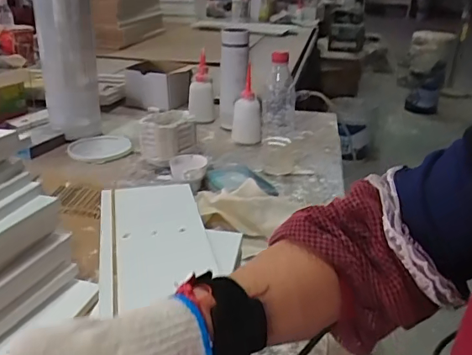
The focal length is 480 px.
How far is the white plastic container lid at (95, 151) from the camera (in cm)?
98.3
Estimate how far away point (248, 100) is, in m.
1.01
